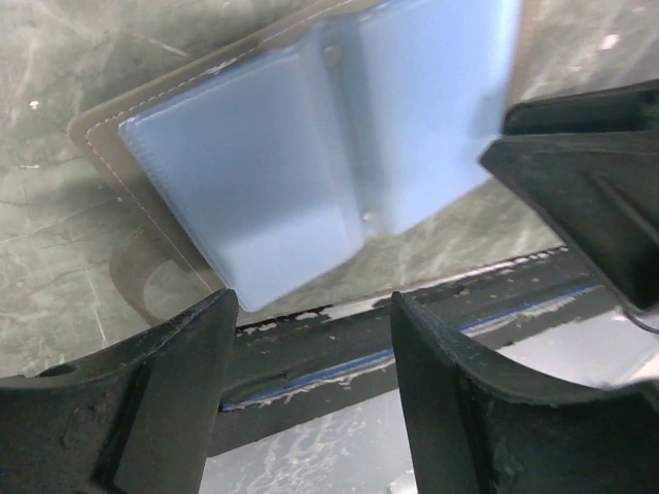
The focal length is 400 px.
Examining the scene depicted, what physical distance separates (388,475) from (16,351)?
447mm

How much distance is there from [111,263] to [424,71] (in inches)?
5.09

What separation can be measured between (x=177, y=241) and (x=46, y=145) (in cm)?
5.2

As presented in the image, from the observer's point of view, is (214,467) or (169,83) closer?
(169,83)

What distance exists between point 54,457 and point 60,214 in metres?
0.095

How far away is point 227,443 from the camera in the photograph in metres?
0.258

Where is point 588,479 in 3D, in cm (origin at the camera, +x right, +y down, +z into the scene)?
(2.9, 2.6, 4.5)

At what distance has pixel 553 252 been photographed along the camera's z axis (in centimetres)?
28.9

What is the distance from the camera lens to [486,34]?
13.3 centimetres

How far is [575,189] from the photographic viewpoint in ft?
0.458

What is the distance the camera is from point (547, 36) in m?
0.162

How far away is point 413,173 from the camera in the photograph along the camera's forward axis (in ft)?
0.533

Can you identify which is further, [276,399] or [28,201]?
[276,399]

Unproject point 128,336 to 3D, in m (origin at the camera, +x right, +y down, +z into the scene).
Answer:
(-0.087, 0.037, 0.173)

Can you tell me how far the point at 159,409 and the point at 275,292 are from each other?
0.088 metres

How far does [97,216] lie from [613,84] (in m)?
0.239

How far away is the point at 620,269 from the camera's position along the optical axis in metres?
0.143

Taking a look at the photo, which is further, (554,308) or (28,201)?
(554,308)

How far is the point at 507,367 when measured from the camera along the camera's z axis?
0.279ft

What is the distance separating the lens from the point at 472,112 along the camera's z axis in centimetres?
15.4

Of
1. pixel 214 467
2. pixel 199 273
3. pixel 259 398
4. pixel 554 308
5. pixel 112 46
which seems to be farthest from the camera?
pixel 554 308

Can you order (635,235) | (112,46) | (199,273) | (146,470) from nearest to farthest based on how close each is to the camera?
(146,470) → (112,46) → (635,235) → (199,273)

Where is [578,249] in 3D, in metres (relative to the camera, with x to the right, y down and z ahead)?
(0.092, 0.000, 0.147)
